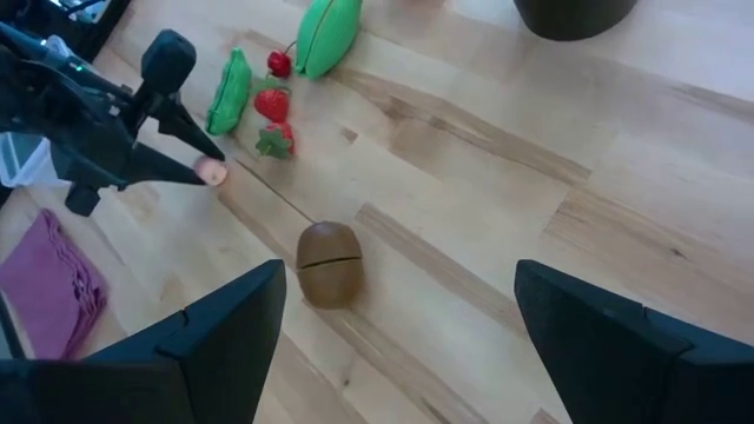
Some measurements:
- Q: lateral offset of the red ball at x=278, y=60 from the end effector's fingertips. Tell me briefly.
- Roughly 108 mm to the left.
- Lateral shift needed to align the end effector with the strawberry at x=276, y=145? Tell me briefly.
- 101 mm to the left, approximately.
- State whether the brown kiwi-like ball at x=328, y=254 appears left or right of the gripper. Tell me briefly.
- Should be left.
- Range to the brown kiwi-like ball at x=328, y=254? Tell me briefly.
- The brown kiwi-like ball at x=328, y=254 sits about 272 mm away.
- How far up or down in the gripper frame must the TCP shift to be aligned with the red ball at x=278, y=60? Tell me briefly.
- Offset is 61 mm up.
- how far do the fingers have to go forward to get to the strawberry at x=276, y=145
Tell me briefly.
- Approx. 248 mm.
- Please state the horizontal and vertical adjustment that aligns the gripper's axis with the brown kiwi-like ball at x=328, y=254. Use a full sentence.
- Move the gripper 44 mm to the left and 70 mm down.
